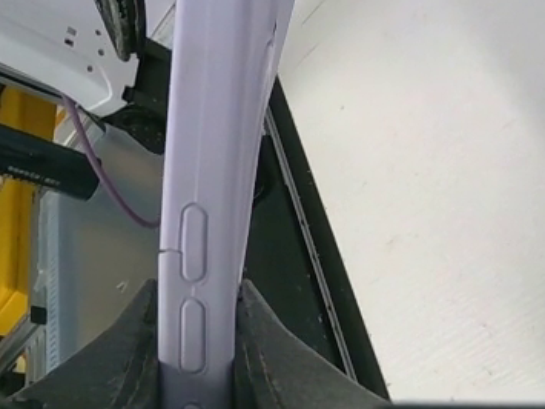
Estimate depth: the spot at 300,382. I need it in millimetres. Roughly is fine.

Maybe 82mm.

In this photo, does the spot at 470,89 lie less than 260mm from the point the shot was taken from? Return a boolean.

false

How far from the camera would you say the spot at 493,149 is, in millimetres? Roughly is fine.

397mm.

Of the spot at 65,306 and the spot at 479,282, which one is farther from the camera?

I think the spot at 65,306.

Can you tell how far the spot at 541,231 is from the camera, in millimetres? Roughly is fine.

The spot at 541,231 sits about 359mm away.

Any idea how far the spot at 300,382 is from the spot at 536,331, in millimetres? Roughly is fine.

Around 301mm.

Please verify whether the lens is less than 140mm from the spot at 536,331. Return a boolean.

false

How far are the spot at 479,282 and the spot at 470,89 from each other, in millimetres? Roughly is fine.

Around 133mm, point to point.

